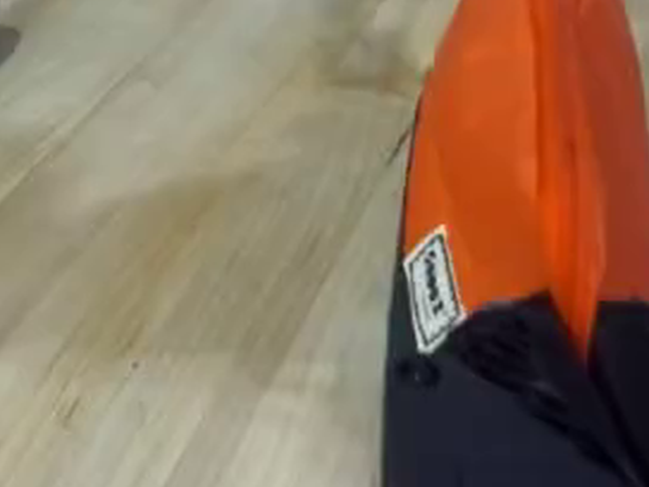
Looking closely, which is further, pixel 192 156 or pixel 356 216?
pixel 192 156

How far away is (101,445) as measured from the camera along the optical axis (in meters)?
0.267

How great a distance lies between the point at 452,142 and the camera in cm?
26.5

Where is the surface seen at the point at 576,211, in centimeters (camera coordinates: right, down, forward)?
(6.2, -0.8, 21.2)

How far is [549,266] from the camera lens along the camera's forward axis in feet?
0.689

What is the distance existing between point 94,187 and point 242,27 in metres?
0.135

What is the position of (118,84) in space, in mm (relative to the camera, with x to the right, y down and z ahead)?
(-95, -74, 411)

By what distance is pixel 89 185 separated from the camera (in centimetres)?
35.7

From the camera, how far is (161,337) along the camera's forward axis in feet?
0.976

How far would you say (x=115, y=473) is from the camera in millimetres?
259

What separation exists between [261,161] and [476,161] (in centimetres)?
14.0

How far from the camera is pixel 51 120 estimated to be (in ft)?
1.283

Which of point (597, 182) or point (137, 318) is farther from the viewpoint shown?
point (137, 318)

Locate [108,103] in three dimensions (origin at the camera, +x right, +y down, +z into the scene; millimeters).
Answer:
(-97, -63, 400)

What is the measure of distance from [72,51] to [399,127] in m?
0.169

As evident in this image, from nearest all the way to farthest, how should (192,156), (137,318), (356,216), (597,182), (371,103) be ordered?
(597,182) < (137,318) < (356,216) < (192,156) < (371,103)

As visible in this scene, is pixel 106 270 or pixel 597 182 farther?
pixel 106 270

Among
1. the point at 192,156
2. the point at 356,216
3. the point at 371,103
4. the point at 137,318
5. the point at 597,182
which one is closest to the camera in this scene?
the point at 597,182

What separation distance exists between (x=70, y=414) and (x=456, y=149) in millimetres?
145

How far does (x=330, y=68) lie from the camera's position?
0.418m

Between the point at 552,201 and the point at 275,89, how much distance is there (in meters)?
0.215

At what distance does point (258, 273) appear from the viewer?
318mm
